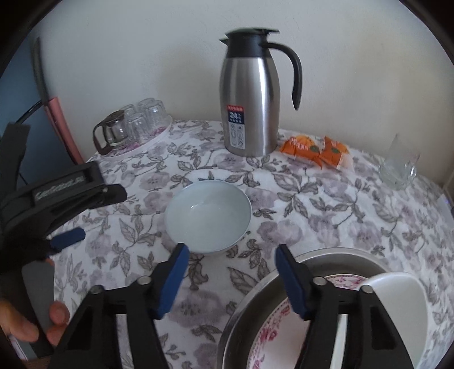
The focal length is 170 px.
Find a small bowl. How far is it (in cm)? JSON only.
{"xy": [208, 215], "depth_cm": 25.1}
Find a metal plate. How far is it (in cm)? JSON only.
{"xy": [267, 295], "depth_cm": 14.5}
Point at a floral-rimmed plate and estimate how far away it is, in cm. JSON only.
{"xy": [279, 338], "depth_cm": 12.8}
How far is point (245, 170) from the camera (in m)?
0.334
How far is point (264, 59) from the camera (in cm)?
23.0
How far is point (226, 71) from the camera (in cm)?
25.7
